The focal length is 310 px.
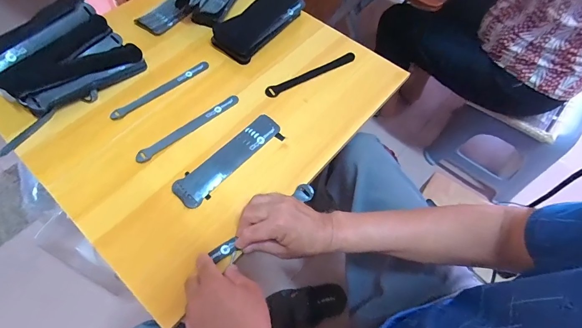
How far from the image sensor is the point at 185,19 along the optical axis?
65.1 centimetres

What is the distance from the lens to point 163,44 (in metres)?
0.618

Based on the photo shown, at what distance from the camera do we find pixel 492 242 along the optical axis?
373 millimetres

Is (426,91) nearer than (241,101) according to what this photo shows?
No

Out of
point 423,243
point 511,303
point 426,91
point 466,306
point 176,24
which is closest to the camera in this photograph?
point 511,303

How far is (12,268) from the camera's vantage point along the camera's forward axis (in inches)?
34.31

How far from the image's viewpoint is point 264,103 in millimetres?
562

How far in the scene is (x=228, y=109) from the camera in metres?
0.554

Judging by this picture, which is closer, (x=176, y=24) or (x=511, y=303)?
(x=511, y=303)

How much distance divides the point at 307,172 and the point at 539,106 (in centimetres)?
63.6

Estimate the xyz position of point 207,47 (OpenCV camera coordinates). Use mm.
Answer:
(-168, -235, 617)

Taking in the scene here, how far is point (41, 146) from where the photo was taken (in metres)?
0.495

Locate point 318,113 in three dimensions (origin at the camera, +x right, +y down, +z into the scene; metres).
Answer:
(0.049, -0.091, 0.553)

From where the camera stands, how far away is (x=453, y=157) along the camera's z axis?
3.320ft

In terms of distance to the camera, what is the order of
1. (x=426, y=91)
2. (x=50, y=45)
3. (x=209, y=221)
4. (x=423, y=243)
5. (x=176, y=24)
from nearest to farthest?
(x=423, y=243) < (x=209, y=221) < (x=50, y=45) < (x=176, y=24) < (x=426, y=91)

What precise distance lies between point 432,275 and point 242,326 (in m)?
0.316

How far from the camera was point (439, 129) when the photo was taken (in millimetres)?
1272

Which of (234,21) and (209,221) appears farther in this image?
(234,21)

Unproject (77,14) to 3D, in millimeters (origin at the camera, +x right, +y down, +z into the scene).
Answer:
(-378, -264, 543)

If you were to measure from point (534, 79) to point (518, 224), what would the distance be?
18.11 inches

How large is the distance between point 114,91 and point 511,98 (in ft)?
2.881

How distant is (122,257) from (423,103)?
113.5cm

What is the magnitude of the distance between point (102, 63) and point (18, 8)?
1019 millimetres
